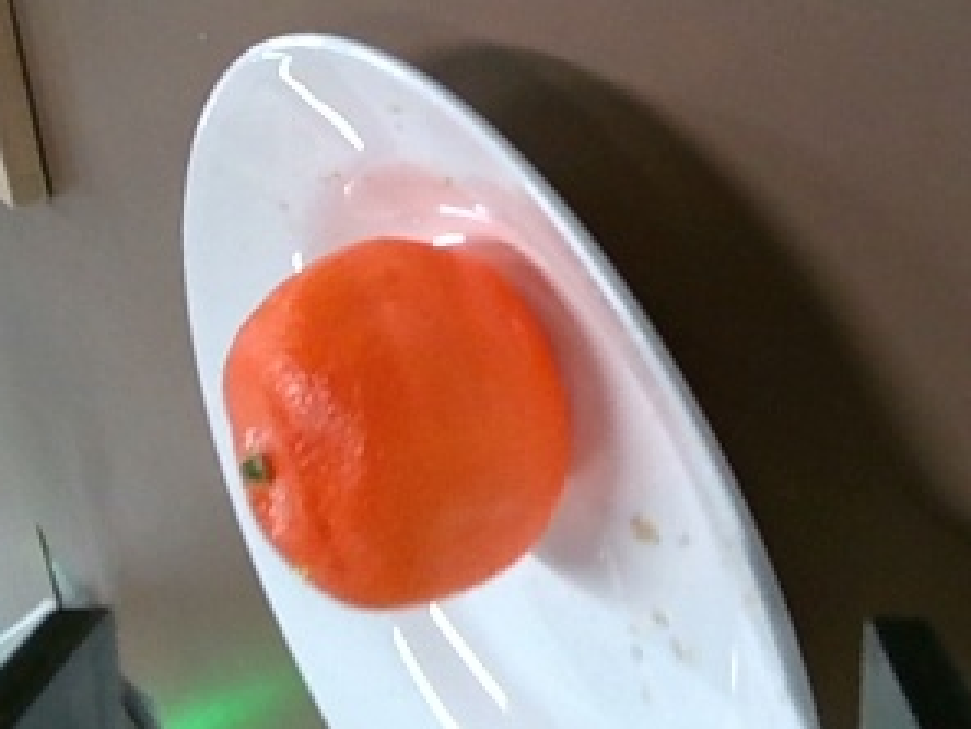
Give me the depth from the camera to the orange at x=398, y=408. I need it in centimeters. Approximately 22.2 centimeters.
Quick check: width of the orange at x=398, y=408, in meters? Maybe 0.062 meters.
